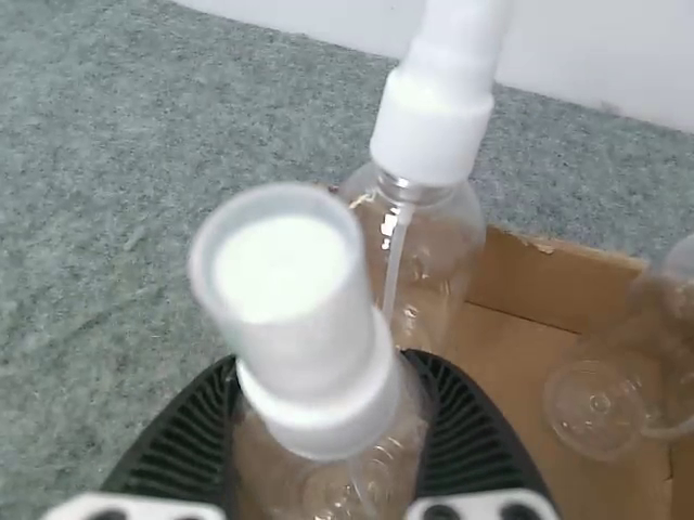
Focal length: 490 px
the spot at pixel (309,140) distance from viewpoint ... 36.8 cm
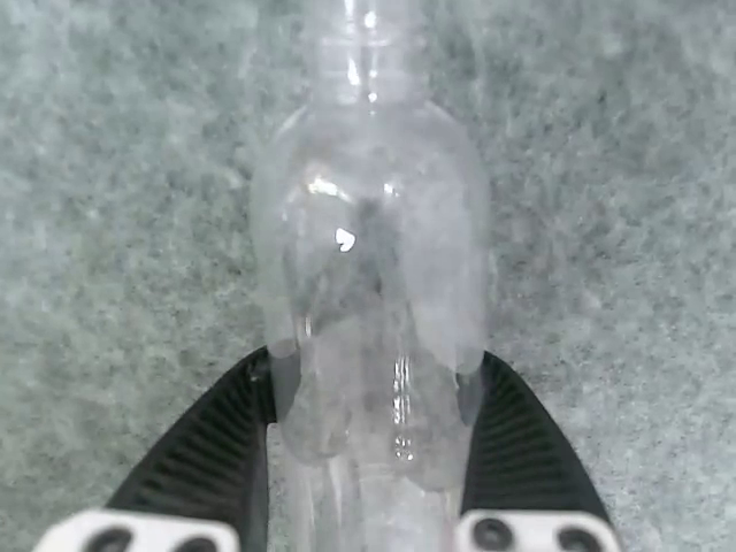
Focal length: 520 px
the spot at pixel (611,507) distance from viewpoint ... 15.7 cm
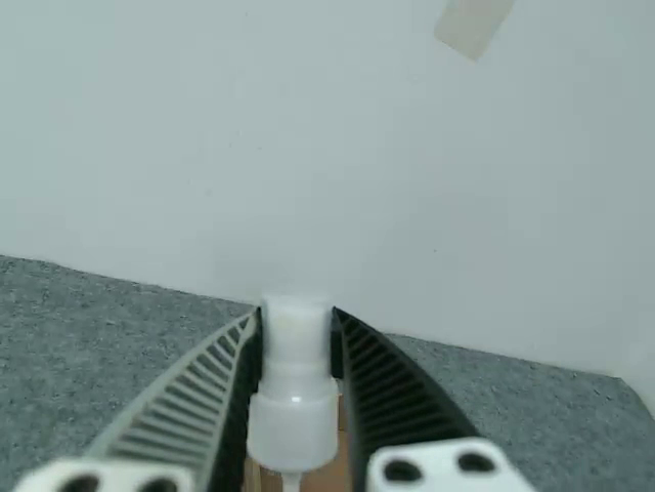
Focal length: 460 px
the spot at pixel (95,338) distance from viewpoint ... 38.0 cm
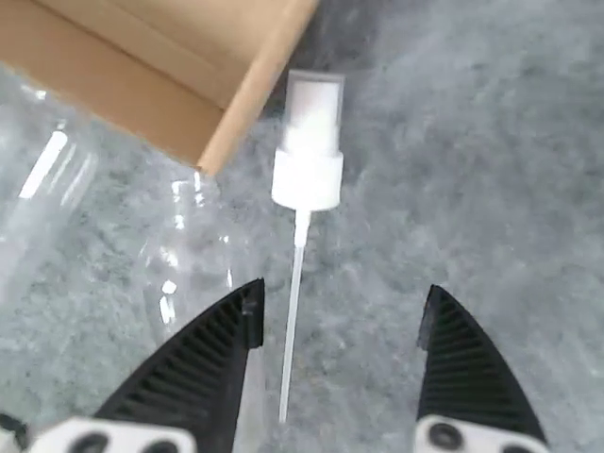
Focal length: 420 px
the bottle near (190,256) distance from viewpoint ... 17.3 cm
